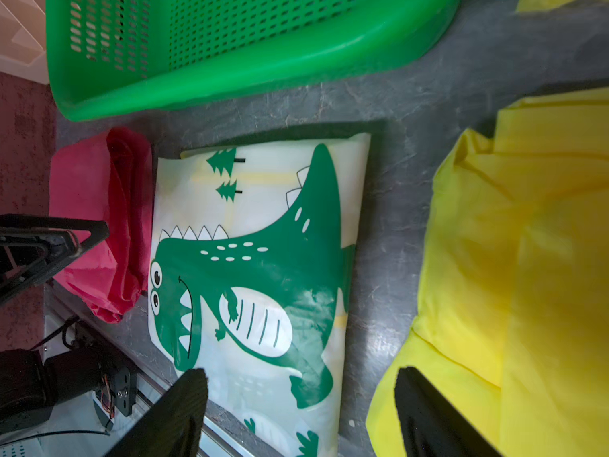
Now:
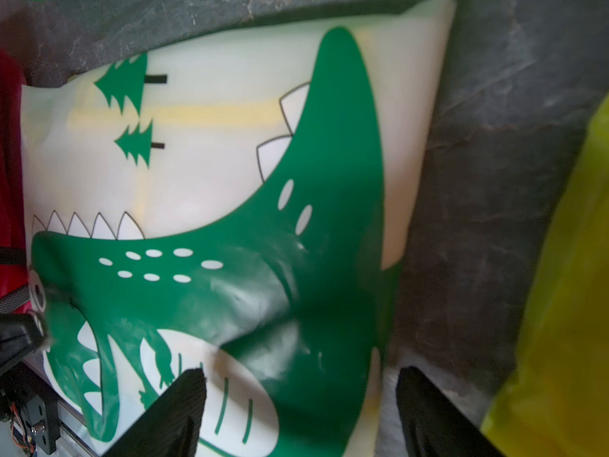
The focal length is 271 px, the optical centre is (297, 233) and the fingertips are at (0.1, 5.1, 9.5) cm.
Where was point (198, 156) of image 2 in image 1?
[259, 198]
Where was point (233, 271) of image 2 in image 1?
[273, 252]
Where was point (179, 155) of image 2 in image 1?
[249, 196]
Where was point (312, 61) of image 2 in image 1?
[310, 157]
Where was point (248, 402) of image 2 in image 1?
[277, 322]
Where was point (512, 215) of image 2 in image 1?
[413, 226]
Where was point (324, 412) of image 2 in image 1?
[315, 324]
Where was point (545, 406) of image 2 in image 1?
[426, 321]
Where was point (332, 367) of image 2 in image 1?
[319, 299]
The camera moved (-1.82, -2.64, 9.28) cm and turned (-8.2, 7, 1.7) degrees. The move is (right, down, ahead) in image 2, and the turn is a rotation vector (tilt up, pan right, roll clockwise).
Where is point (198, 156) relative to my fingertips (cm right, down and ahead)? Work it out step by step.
Match in image 1: (259, 198)
Lens distortion: small
Without the rotation = (259, 198) rotated by (8.2, -7, -1.7) degrees = (221, 158)
Shift in x = 221 - 198 = 23 px
Pixels from centre = 221 - 297 = -76 px
Depth = (focal length * move right - pixels from centre * move ahead) / shift = (271 * (-1.82) - (-76) * 9.28) / 23 = (-493.22 - (-705.28)) / 23 = 212.06 / 23 = 9.2 cm
Right of the camera: about -3.4 cm
Down from the camera: about -2.4 cm
Offset = (right, down, depth) - fingertips = (-3.4, -2.4, 9.2) - (0.1, 5.1, 9.5) = (-3.5, -7.5, -0.3) cm
Would the fingertips close on that exact spot? no
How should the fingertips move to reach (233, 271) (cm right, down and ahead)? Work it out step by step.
Match in image 1: (273, 252)
Lens distortion: small
Without the rotation = (273, 252) rotated by (8.2, -7, -1.7) degrees = (239, 214)
Shift in y = 214 - 271 = -57 px
Pixels from centre = 214 - 233 = -19 px
Depth = (focal length * move down - pixels from centre * move ahead) / shift = (271 * (-2.64) - (-19) * 9.28) / (-57) = (-715.44 - (-176.32)) / (-57) = -539.12 / (-57) = 9.5 cm
Right of the camera = (x - centre x) * depth / focal length = (233 - 297) * 9.5 / 271 = -2.2 cm
Down from the camera = (y - centre y) * depth / focal length = (271 - 233) * 9.5 / 271 = 1.3 cm
Offset = (right, down, depth) - fingertips = (-2.2, 1.3, 9.5) - (0.1, 5.1, 9.5) = (-2.3, -3.8, 0.0) cm
Would the fingertips close on that exact spot? no
